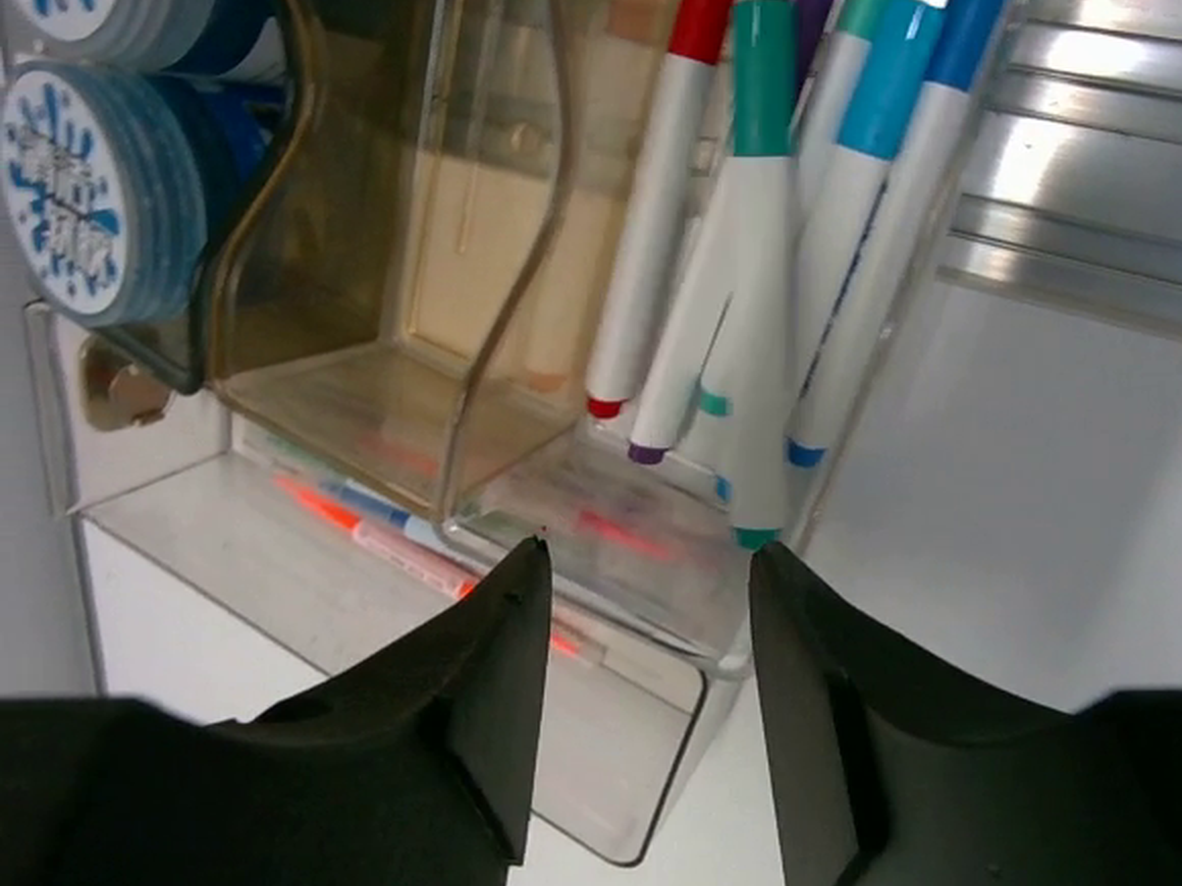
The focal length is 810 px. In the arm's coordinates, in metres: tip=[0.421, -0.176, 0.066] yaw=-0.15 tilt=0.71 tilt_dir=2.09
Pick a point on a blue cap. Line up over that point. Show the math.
Blue cap: at (885, 94)
Where the gripper would land: (767, 458)
Error right in the image ≈ 0.022 m
Error up in the image ≈ 0.083 m
Image right, in the arm's axes = (cos(yaw), sin(yaw)) = (cos(-0.15), sin(-0.15)) = (0.989, -0.149)
Image up, in the arm's axes = (-sin(yaw), cos(yaw)) = (0.149, 0.989)
Move = error right × image right + error up × image up = 0.022 × (0.989, -0.149) + 0.083 × (0.149, 0.989) = (0.034, 0.079) m
New position = tip + move = (0.421, -0.176) + (0.034, 0.079) = (0.455, -0.097) m
Length of the move = √(0.034² + 0.079²) = 0.086 m
Lined up before the move (within 0.02 m)? 0.086 ≥ 0.02, so no
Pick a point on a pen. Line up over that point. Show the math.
Pen: at (863, 302)
Where the gripper would land: (767, 458)
Error right in the image ≈ 0.020 m
Error up in the image ≈ 0.040 m
Image right, in the arm's axes = (cos(yaw), sin(yaw)) = (cos(-0.15), sin(-0.15)) = (0.989, -0.149)
Image up, in the arm's axes = (-sin(yaw), cos(yaw)) = (0.149, 0.989)
Move = error right × image right + error up × image up = 0.020 × (0.989, -0.149) + 0.040 × (0.149, 0.989) = (0.026, 0.037) m
New position = tip + move = (0.421, -0.176) + (0.026, 0.037) = (0.447, -0.139) m
Length of the move = √(0.026² + 0.037²) = 0.045 m
Lined up before the move (within 0.02 m)? 0.045 ≥ 0.02, so no
